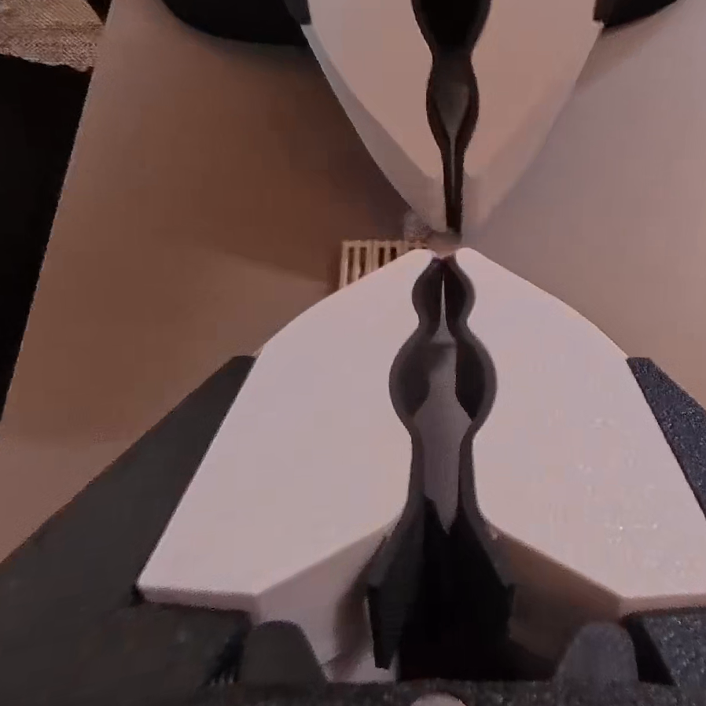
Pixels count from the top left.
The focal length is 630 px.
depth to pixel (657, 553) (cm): 6.6
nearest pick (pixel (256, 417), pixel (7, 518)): pixel (256, 417)
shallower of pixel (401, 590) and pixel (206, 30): pixel (401, 590)
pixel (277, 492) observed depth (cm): 7.9
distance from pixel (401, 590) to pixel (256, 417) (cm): 7.9
